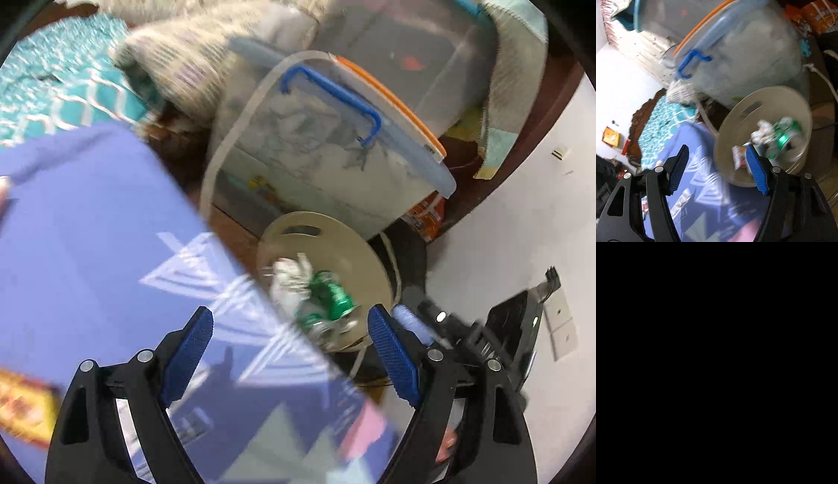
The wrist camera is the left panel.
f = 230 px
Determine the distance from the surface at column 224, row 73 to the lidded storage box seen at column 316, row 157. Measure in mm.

Roughly 263mm.

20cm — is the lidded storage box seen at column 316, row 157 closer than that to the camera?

No.

